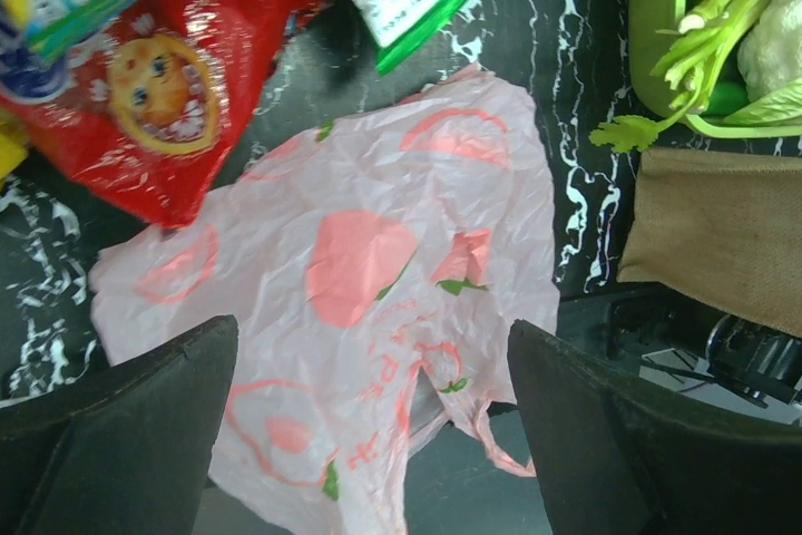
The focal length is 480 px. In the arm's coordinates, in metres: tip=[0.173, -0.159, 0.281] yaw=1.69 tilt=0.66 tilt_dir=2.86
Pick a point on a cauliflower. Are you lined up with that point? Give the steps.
Cauliflower: pixel (801, 38)
Spot straight below the gripper: (307, 245)
Offset right in the image ≈ 0.396 m
Offset up in the image ≈ 0.132 m
Image right, in the arm's axes = (cos(yaw), sin(yaw)) = (cos(1.69), sin(1.69)) = (-0.119, 0.993)
Image up, in the arm's axes = (-sin(yaw), cos(yaw)) = (-0.993, -0.119)
Move = offset right × image right + offset up × image up = 0.396 × (-0.119, 0.993) + 0.132 × (-0.993, -0.119) = (-0.178, 0.378) m
New position = tip + move = (0.173, -0.159) + (-0.178, 0.378) = (-0.005, 0.219) m
Length of the move = √((-0.178)² + 0.378²) = 0.418 m
Lined up (within 0.02 m)? 0.418 ≥ 0.02, so no
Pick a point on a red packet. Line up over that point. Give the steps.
Red packet: pixel (135, 108)
Spot straight below the gripper: (307, 245)
Offset right in the image ≈ -0.088 m
Offset up in the image ≈ 0.074 m
Image right, in the arm's axes = (cos(yaw), sin(yaw)) = (cos(1.69), sin(1.69)) = (-0.119, 0.993)
Image up, in the arm's axes = (-sin(yaw), cos(yaw)) = (-0.993, -0.119)
Move = offset right × image right + offset up × image up = -0.088 × (-0.119, 0.993) + 0.074 × (-0.993, -0.119) = (-0.063, -0.096) m
New position = tip + move = (0.173, -0.159) + (-0.063, -0.096) = (0.110, -0.255) m
Length of the move = √((-0.063)² + (-0.096)²) = 0.115 m
Lined up before moving (within 0.02 m)? 0.115 ≥ 0.02, so no
